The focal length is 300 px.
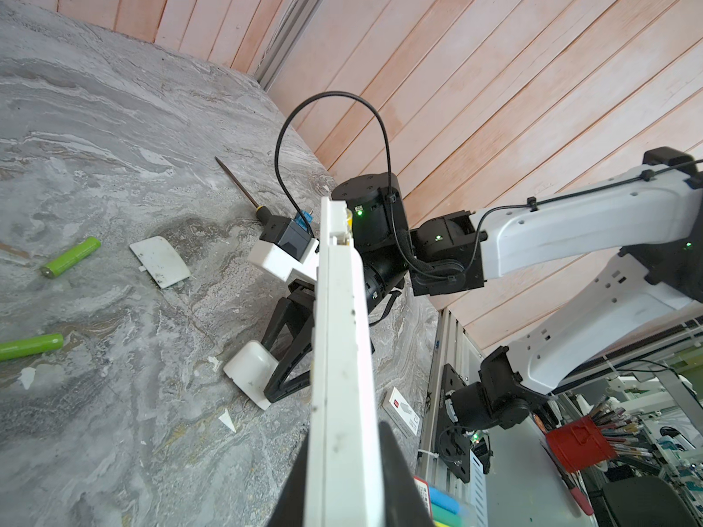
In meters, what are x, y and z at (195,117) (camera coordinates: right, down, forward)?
(-0.240, -0.209, 0.455)

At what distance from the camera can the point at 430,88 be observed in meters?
0.66

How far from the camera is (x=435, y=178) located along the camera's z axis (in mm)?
712

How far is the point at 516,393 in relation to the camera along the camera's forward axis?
43.1 centimetres

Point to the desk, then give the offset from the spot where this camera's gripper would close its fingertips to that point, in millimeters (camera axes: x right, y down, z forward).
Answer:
(71,114), offset (-286, -197, 211)

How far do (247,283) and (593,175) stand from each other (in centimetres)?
69.8

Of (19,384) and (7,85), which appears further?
(7,85)

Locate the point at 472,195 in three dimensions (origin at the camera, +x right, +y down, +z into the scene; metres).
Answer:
(0.281, -0.147, 0.697)

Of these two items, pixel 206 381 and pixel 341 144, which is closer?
pixel 206 381

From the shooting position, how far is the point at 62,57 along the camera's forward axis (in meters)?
0.34

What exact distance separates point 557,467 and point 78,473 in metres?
0.93

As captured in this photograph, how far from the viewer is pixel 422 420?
1.452 ft

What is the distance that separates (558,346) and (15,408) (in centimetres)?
52.6

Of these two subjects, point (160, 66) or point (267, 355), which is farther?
point (160, 66)

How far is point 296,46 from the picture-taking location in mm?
718

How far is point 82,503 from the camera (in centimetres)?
16.6

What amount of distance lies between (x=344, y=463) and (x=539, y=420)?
0.99 meters

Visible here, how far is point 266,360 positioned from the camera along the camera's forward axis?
10.90 inches
